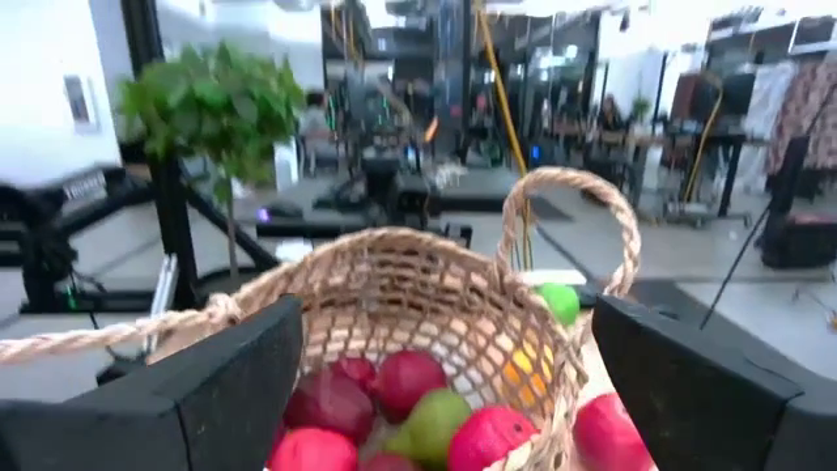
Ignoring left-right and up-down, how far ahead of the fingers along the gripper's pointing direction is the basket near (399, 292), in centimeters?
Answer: Roughly 33.8 cm
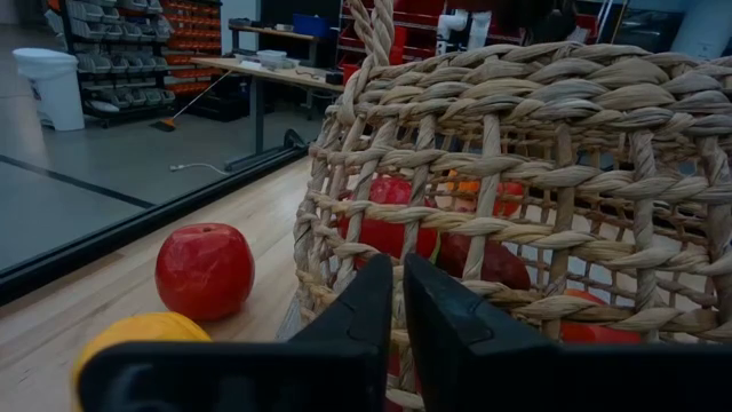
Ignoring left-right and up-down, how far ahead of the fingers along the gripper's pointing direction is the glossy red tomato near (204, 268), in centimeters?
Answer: Roughly 16.6 cm
